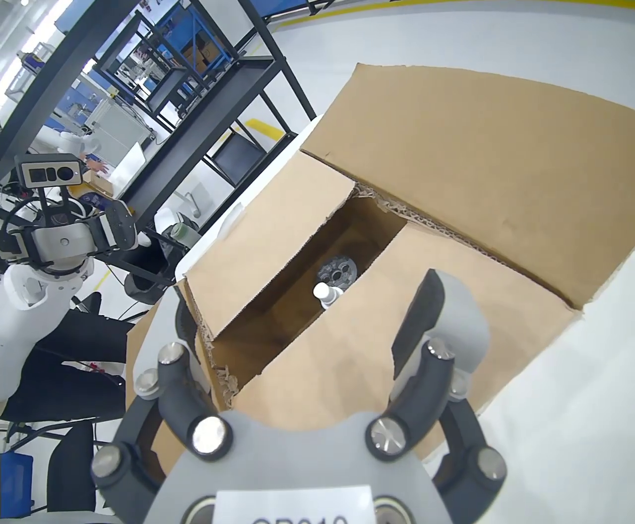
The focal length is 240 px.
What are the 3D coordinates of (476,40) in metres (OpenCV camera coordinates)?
(1.040, -1.376, 1.293)

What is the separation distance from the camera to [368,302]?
184 mm

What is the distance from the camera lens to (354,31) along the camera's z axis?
2.10 meters

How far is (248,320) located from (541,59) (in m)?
1.83

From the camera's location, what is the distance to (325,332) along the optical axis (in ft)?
0.64

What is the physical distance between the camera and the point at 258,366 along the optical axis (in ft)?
0.96

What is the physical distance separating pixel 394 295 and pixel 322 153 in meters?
0.19

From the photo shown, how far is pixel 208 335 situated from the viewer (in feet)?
0.85

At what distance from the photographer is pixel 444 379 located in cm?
6.8

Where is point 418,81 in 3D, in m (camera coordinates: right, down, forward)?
(0.109, -0.177, 0.216)

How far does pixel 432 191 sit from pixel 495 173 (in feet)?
0.14

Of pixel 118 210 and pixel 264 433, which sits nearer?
pixel 264 433

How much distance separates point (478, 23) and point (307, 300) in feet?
7.22

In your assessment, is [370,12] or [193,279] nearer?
[193,279]

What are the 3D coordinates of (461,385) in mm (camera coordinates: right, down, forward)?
(50, 39, 76)

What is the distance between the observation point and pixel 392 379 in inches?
6.08

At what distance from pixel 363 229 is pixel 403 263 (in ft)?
0.63

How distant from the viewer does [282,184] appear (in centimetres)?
29.3

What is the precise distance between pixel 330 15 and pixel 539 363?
150.50 inches

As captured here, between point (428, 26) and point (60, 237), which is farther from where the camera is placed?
point (428, 26)

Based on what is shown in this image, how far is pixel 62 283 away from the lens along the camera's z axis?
0.36 m

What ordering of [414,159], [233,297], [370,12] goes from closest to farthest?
[414,159] < [233,297] < [370,12]

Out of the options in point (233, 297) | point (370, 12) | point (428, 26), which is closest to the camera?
point (233, 297)
